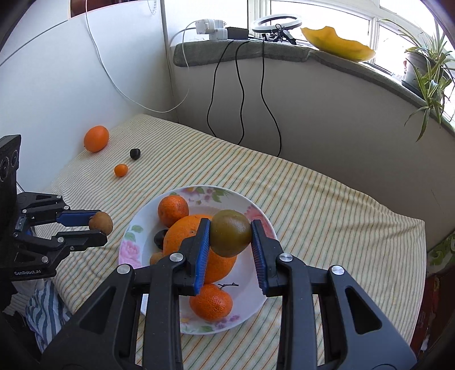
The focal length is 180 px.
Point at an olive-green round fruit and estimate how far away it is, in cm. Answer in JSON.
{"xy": [229, 228], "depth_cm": 11.1}
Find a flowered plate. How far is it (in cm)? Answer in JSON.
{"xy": [206, 199], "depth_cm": 22.4}
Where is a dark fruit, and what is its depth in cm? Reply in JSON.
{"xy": [158, 238], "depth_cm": 18.5}
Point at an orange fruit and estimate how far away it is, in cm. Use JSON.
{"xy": [97, 136], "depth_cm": 33.8}
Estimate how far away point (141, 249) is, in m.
0.18
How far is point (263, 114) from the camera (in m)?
0.43
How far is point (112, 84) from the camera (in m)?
0.37
